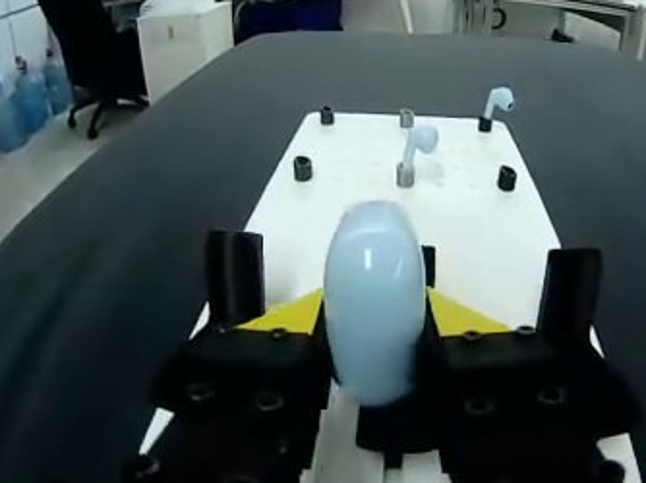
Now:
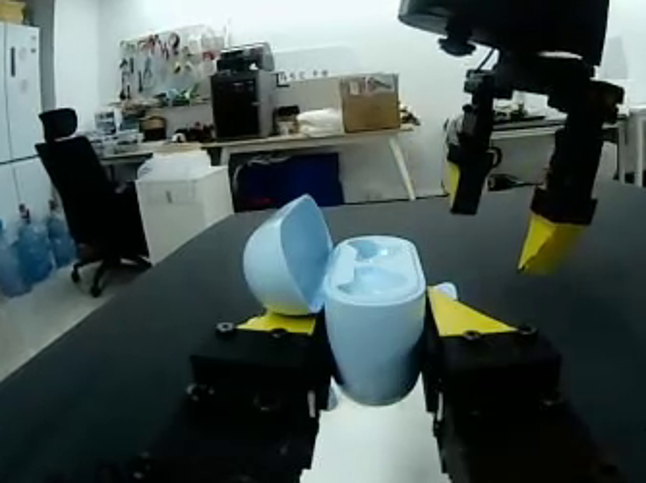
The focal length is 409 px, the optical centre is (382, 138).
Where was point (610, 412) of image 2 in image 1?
[640, 226]
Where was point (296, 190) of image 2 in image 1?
[298, 25]
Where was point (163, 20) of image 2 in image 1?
out of view
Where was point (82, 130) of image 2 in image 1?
out of view
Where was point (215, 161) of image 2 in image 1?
out of view
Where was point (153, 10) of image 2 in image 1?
out of view
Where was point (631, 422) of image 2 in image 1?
out of view
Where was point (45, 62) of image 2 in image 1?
out of view
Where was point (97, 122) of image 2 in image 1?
out of view
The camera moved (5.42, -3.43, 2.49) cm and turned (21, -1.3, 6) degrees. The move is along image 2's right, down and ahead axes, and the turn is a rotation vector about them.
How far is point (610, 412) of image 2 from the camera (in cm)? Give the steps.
Same point in image 1: (640, 226)
Lens distortion: too large to triangulate
Depth ≈ 15.4 cm
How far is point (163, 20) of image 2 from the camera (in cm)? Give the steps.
Same point in image 1: out of view, so can't triangulate
Depth ≈ 313.5 cm
